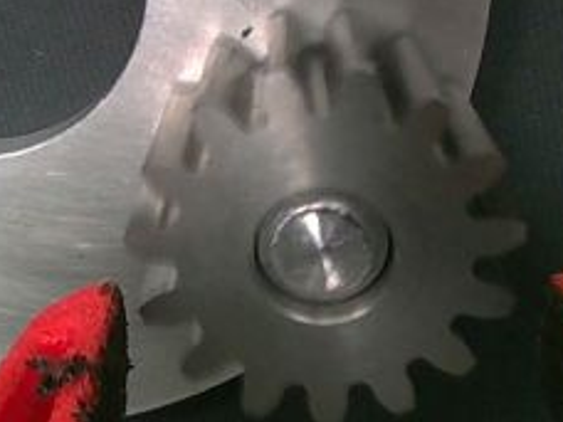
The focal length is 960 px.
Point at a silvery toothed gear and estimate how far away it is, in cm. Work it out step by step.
Position in the image: (312, 235)
Opposite edges: (165, 113), (463, 315)
Span in pixels = √((463 − 165)² + (315 − 113)²) = 360 px
Real span ≈ 3.7 cm
Depth = focal length × real span / span in pixels = 960 × 3.7 / 360 = 9.9 cm
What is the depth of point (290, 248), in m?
0.093
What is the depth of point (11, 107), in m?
0.131
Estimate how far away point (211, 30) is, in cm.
12.4
